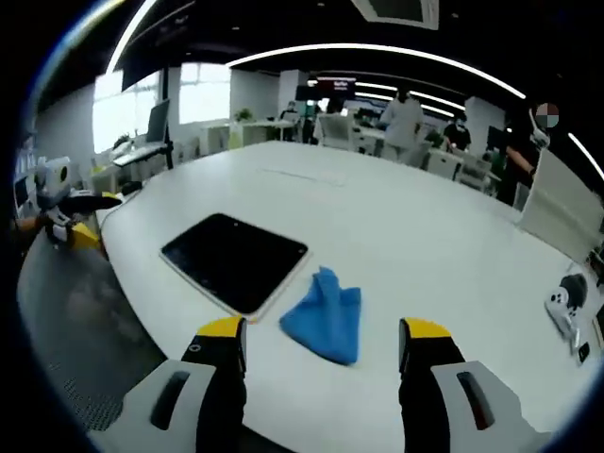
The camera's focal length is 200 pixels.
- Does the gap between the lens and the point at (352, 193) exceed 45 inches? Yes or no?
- no
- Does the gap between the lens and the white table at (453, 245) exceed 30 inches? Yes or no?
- no
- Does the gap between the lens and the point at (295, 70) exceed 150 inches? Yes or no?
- yes
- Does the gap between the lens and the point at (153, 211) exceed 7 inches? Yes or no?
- yes
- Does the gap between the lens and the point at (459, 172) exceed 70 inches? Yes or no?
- yes
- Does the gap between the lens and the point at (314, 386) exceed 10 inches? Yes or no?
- no
